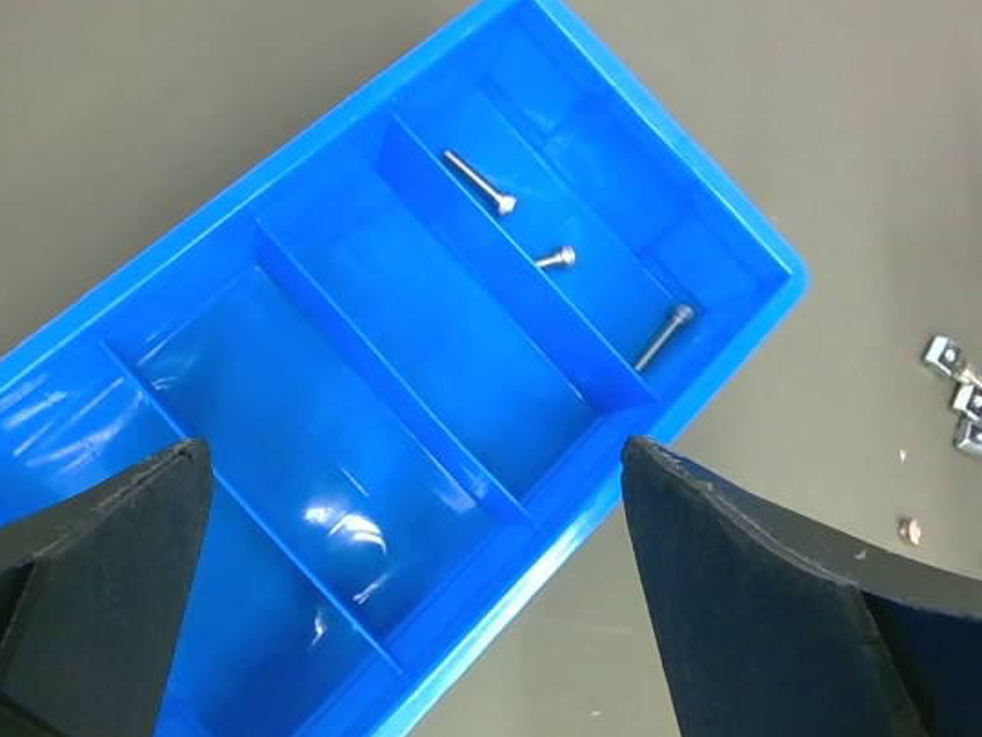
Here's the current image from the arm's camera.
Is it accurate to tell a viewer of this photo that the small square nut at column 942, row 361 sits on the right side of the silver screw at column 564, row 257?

yes

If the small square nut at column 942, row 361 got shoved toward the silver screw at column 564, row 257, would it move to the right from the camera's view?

no

